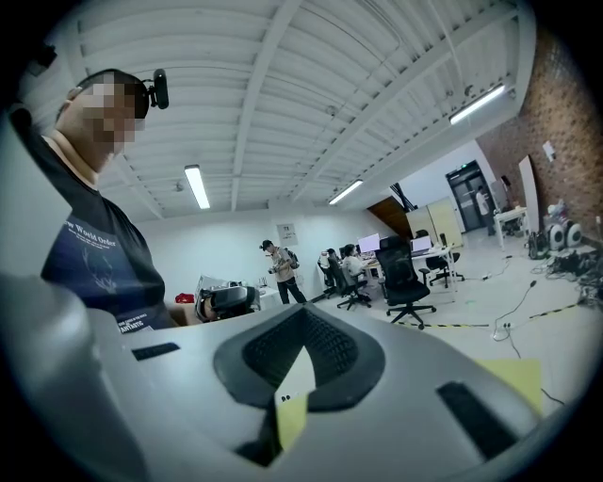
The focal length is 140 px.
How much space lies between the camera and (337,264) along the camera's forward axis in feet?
8.383

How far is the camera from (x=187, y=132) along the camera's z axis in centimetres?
125.0

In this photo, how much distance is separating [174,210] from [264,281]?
9.017ft

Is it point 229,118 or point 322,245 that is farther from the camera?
point 322,245

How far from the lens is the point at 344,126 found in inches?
73.30

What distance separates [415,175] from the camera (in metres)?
5.167

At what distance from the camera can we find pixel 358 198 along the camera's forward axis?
4.430 metres

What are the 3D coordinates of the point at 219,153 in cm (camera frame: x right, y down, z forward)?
(-127.5, -126.1, 180.2)

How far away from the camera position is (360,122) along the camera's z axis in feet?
5.517

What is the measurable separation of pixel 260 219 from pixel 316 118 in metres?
2.719

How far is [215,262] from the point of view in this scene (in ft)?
9.623

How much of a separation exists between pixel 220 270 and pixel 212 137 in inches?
103.76

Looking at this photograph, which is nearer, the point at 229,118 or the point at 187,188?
the point at 229,118

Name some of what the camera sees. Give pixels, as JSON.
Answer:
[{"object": "table", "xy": [513, 215]}]

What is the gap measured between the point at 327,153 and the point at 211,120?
1.927m

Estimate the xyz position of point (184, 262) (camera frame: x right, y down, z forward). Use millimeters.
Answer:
(-2655, 571, 2618)

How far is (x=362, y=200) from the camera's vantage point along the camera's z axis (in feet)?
14.513

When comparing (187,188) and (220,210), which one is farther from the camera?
(220,210)
